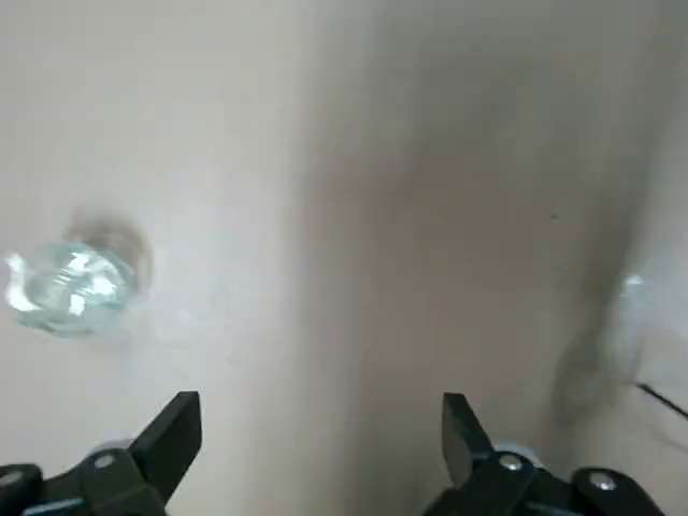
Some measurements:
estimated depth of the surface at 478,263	383 mm
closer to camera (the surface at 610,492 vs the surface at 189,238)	The surface at 610,492
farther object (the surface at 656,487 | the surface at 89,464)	The surface at 656,487
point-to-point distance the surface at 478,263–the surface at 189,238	260 mm
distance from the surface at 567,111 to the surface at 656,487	421 mm
